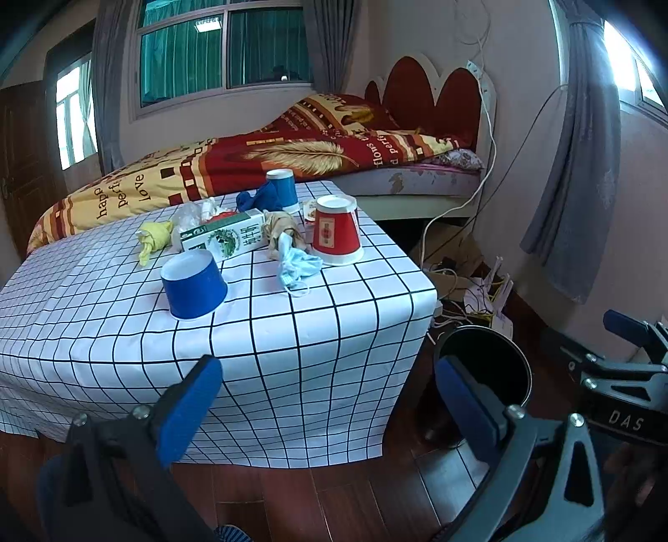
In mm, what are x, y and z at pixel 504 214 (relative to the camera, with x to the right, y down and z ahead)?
(753, -298, 861)

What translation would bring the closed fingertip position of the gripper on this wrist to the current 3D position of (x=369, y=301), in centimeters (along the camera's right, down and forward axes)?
(4.8, -1.6, 15.5)

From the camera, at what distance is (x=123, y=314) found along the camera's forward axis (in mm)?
270

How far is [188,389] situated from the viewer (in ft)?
0.280

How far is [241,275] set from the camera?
0.333m

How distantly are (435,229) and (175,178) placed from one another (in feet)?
3.428

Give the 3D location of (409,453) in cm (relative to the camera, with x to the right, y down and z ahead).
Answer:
(20.4, 41.7, 50.5)

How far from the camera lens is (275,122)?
64.02 inches

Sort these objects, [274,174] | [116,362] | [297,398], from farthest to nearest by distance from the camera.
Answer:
[274,174], [297,398], [116,362]

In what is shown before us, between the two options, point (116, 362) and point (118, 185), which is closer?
point (116, 362)

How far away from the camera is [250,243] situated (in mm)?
377

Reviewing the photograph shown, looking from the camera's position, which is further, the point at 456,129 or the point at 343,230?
the point at 456,129

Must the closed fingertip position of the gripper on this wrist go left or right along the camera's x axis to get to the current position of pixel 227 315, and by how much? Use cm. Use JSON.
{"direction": "left", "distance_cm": 11.1}

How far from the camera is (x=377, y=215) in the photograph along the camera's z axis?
2.941 feet

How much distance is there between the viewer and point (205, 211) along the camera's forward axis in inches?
15.98

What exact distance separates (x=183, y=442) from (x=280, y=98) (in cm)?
232.7

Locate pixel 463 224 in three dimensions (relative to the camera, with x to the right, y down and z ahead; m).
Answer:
(0.642, -0.282, 1.056)

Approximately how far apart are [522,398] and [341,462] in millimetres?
427

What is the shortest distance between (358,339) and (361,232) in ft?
0.673

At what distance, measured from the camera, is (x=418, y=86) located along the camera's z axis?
1.072 meters

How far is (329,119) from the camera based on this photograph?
1.330m

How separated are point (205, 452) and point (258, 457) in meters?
0.120

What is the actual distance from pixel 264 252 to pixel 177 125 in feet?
6.856

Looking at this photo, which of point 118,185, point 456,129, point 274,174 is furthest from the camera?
point 456,129

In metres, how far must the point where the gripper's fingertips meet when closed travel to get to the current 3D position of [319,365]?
0.179

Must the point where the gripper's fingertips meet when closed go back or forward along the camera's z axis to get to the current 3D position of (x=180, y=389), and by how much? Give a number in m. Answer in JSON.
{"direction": "back", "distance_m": 0.047}
